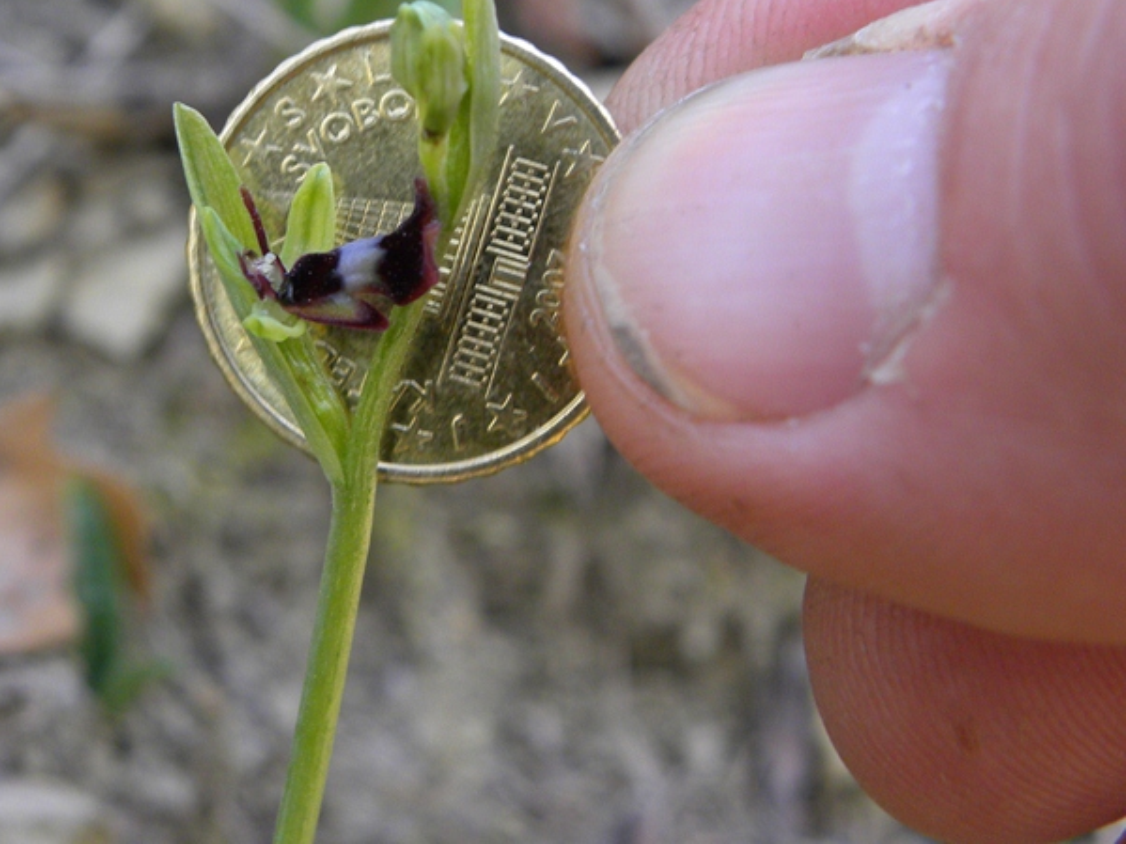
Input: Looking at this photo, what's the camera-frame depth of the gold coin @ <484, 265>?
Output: Approximately 0.09 m.
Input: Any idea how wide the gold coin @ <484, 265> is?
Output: About 0.02 m across.
